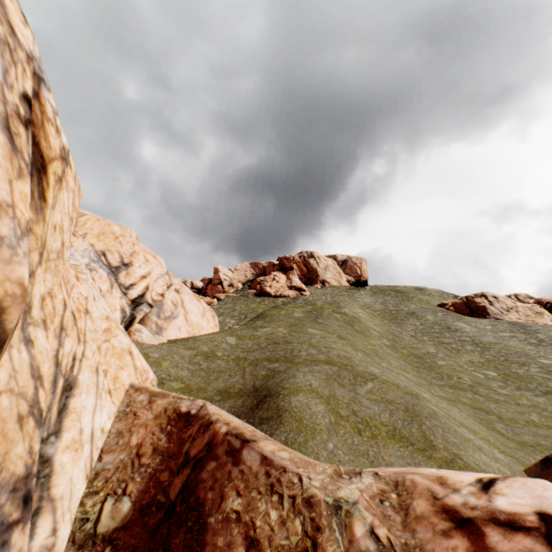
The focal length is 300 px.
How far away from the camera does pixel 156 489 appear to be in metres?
7.40

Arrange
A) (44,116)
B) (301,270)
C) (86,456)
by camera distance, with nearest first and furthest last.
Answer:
1. (44,116)
2. (86,456)
3. (301,270)

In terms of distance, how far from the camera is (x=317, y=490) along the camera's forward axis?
591 centimetres

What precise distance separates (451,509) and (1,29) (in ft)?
34.0

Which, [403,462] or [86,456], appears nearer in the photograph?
[86,456]

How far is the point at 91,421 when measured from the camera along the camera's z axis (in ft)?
28.1

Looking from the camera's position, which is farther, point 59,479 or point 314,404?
point 314,404

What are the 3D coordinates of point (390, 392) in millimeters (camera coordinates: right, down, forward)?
(4647, 4704, 12071)

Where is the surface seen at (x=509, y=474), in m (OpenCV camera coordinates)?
(7.06, 5.98, 8.95)

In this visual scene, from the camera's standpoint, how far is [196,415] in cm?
953

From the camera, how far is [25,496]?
4741 mm

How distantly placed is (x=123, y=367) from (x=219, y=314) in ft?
143

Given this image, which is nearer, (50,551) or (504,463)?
(50,551)

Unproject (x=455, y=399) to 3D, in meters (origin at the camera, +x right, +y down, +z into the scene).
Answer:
(10.29, 7.07, 16.95)

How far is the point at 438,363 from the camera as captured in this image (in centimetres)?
2524

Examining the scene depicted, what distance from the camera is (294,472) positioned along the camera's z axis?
629 centimetres

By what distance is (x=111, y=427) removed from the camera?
946 cm

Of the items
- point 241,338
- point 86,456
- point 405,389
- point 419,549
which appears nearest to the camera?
point 419,549

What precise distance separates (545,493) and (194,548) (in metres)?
6.28

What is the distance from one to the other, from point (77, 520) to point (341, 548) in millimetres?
6018

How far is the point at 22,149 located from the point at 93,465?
801 cm

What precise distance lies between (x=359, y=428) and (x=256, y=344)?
33.3 feet

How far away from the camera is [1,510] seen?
4.16m
